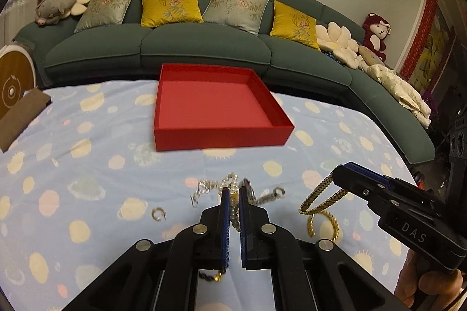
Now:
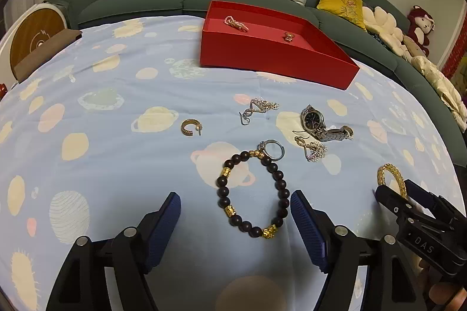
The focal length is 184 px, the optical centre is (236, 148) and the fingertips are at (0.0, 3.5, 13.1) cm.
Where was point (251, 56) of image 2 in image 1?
[196, 139]
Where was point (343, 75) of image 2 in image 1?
[279, 136]
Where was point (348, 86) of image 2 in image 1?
[286, 140]
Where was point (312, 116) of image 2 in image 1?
[244, 190]
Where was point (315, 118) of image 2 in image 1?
[247, 191]
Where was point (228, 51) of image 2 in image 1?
[176, 139]
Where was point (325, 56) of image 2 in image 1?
[258, 127]
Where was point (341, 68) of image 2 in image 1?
[275, 132]
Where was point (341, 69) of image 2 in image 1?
[275, 132]
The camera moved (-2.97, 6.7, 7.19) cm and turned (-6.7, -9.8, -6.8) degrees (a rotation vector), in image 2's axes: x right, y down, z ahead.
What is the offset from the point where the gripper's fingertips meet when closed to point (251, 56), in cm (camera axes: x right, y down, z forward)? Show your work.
In image 1: (196, 139)
Lens distortion: too large to triangulate
Estimated depth ~ 21.1 cm
Right of the camera ~ 1.9 cm
Down from the camera ~ -11.6 cm
From the fingertips = (right, down, depth) - fingertips = (1.9, -11.6, 21.1) - (0.0, 3.5, 13.1) = (1.9, -15.1, 8.0) cm
Is that point where the fingertips would close? no
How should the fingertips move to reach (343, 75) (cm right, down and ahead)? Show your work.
In image 1: (279, 136)
Lens distortion: too large to triangulate
Estimated depth ~ 23.4 cm
Right of the camera ~ 16.6 cm
Down from the camera ~ -11.3 cm
From the fingertips = (right, down, depth) - fingertips = (16.6, -11.3, 23.4) - (0.0, 3.5, 13.1) = (16.6, -14.8, 10.3) cm
Is that point where the fingertips would close? no
